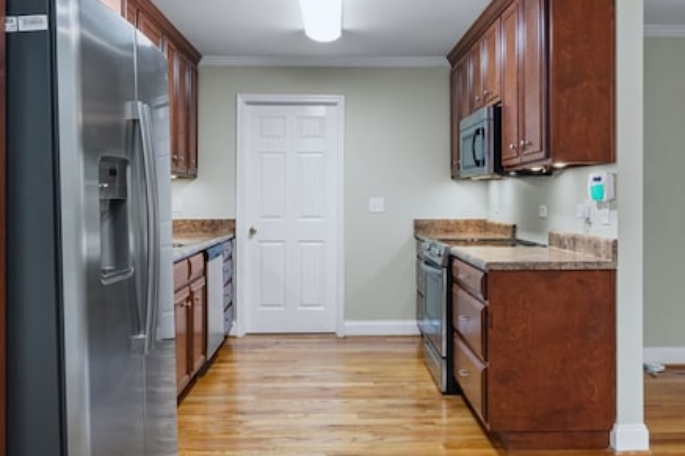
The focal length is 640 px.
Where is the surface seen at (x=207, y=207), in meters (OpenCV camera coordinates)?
(-1.15, -0.18, 5.49)

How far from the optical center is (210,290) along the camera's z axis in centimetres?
446

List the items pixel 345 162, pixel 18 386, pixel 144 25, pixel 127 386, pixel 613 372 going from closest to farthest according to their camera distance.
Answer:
pixel 18 386, pixel 127 386, pixel 613 372, pixel 144 25, pixel 345 162

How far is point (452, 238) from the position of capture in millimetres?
4821

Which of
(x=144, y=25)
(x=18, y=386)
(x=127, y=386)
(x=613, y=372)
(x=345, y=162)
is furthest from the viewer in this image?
(x=345, y=162)

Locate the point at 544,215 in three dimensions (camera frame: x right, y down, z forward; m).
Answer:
(1.30, -0.08, 4.12)

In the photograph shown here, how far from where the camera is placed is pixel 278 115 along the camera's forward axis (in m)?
5.51

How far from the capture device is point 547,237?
13.2 feet

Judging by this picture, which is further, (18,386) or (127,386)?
(127,386)

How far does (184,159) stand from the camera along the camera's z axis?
4802 mm

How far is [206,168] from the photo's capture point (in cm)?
547

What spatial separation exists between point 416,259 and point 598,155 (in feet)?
8.85

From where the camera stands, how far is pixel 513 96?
352 cm

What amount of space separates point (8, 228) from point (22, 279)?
0.44 feet

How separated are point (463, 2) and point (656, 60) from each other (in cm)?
154

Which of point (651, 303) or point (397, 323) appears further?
point (397, 323)

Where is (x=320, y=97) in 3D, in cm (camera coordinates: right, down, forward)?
(-19, -112, 548)

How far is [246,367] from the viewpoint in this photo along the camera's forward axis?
4.57 m

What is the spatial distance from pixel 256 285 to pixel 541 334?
3.08 m

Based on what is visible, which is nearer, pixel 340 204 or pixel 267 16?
pixel 267 16

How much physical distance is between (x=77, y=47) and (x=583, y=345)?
2449mm

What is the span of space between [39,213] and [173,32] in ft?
10.1

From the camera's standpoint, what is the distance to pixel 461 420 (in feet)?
11.3
